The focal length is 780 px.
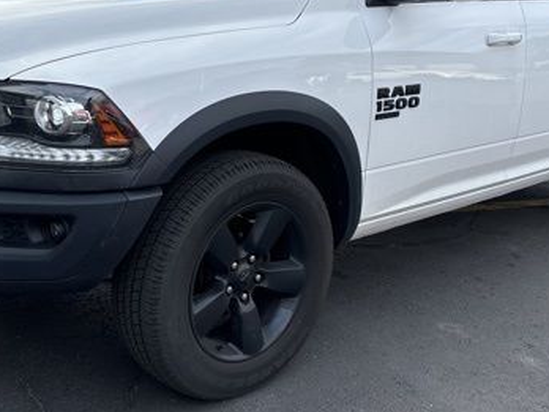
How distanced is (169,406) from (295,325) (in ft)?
1.82

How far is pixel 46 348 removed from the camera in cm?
319

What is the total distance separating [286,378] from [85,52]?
151 cm

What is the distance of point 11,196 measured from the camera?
2.21 meters

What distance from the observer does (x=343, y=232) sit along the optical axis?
10.5 ft

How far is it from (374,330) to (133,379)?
114 cm

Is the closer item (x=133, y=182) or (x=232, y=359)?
(x=133, y=182)

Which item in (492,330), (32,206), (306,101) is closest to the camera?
(32,206)

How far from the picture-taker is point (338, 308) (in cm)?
374

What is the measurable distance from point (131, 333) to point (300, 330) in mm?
728

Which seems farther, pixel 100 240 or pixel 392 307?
pixel 392 307

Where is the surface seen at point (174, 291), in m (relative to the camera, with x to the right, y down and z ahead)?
(-0.33, 0.28, 2.53)

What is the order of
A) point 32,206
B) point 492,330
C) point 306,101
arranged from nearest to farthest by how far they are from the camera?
point 32,206 → point 306,101 → point 492,330

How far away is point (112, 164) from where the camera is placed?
2292 millimetres

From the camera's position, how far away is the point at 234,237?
9.19ft

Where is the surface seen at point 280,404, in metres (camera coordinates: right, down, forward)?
(0.02, 0.73, 2.90)

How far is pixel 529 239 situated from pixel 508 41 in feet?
5.62

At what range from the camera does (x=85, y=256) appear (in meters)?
2.32

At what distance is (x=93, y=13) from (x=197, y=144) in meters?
0.52

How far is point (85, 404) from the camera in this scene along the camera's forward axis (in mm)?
2814

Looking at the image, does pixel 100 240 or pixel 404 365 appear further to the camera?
pixel 404 365

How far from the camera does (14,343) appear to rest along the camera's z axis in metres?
3.20

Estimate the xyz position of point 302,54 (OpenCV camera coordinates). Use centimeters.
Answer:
(10, -54, 276)
